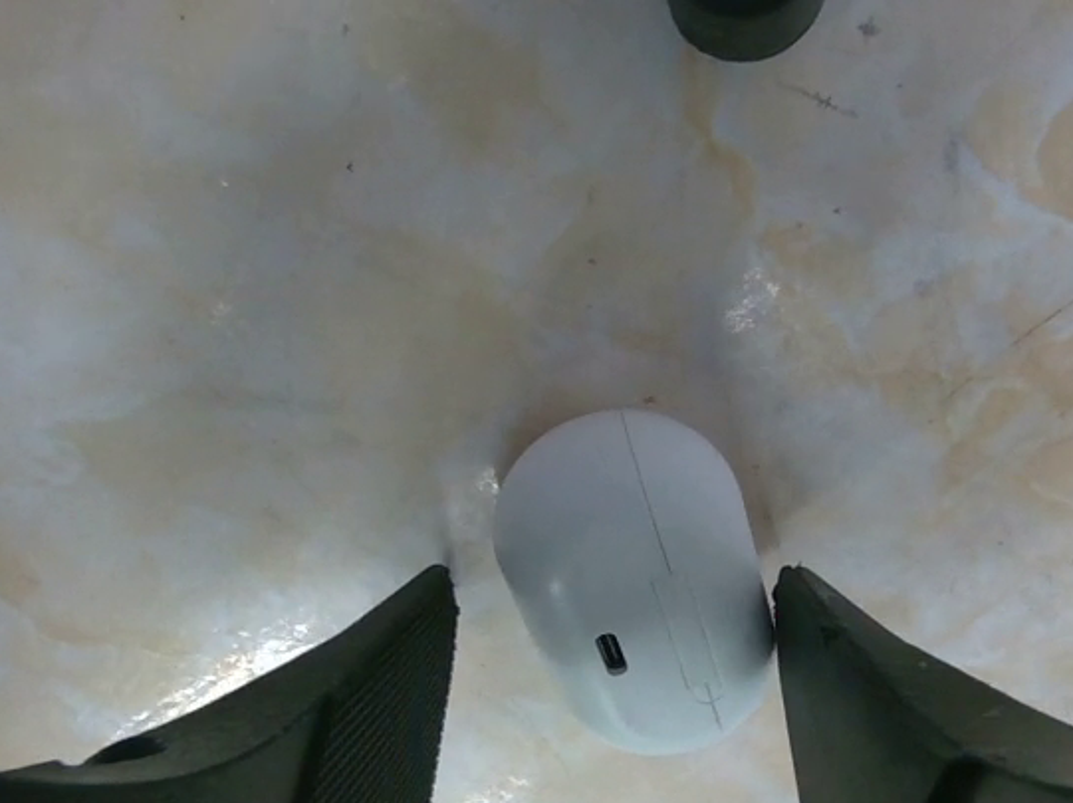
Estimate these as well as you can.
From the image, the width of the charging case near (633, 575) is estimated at 38mm.
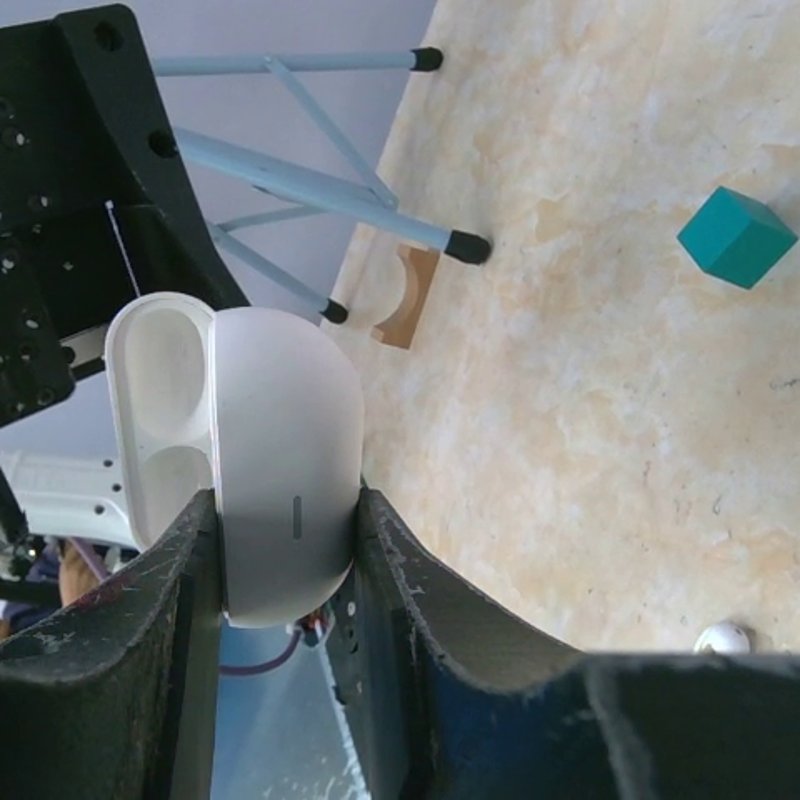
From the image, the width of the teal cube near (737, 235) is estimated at 34mm.
